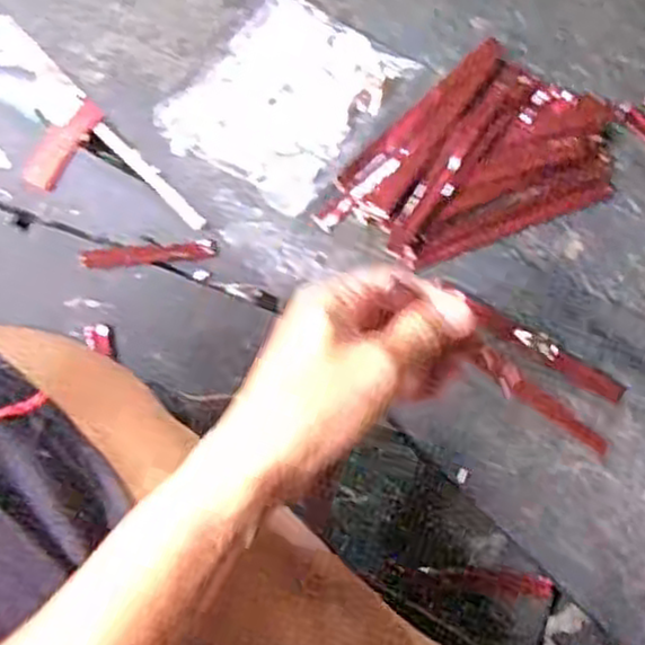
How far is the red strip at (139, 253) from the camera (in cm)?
56.6
